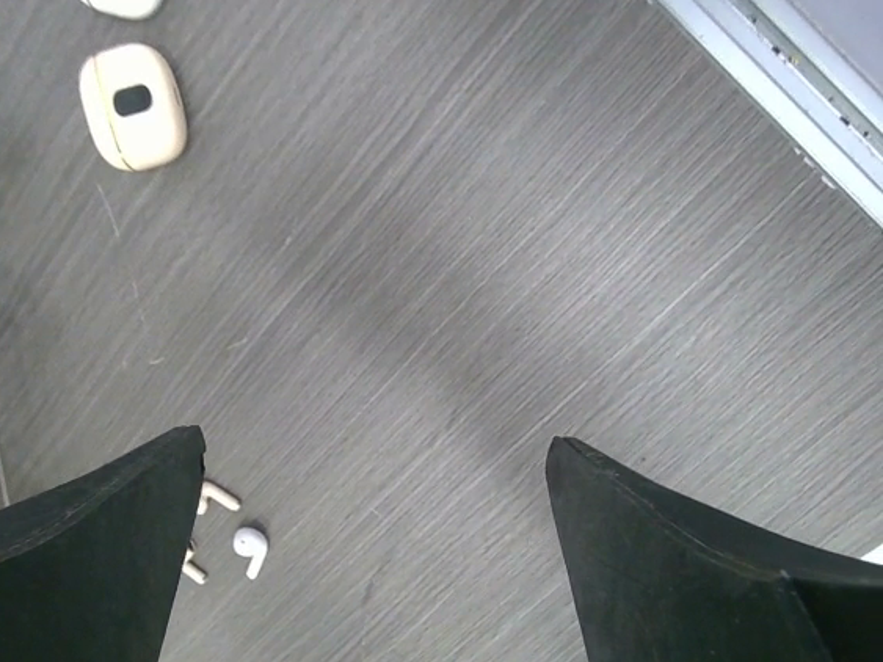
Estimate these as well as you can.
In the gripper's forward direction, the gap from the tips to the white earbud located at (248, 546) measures 6.0 centimeters.
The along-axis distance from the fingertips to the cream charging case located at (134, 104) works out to 18.9 centimeters.
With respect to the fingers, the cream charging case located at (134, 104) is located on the left.
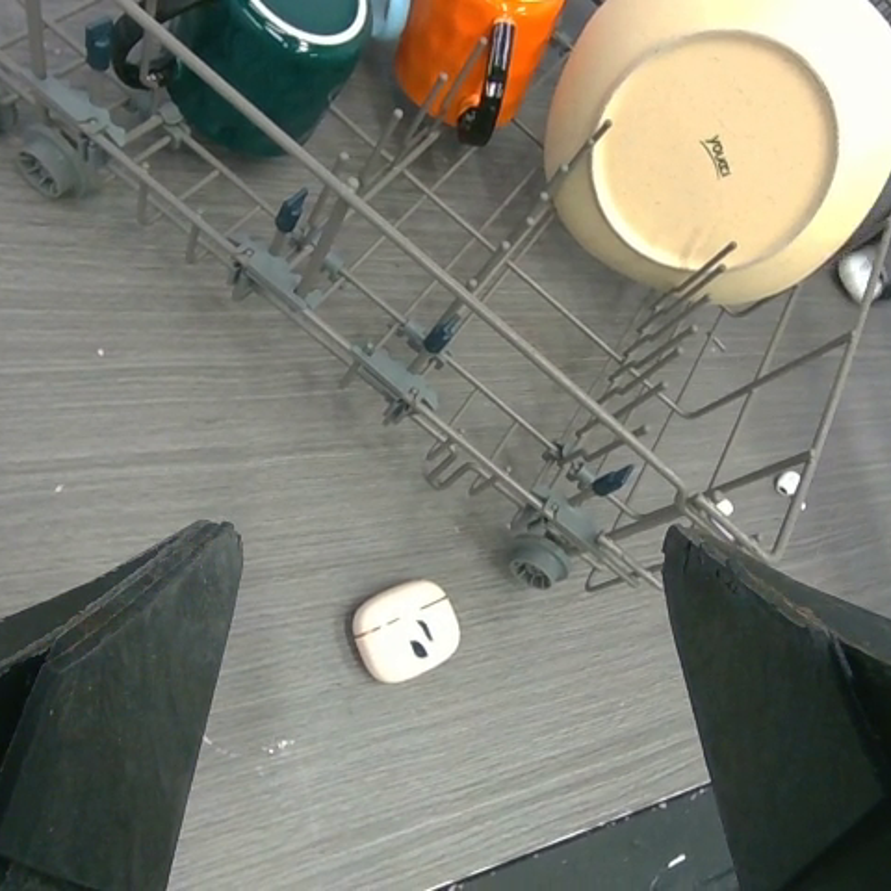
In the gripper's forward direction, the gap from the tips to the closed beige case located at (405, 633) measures 7.9 centimeters.
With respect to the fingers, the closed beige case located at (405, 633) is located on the left.
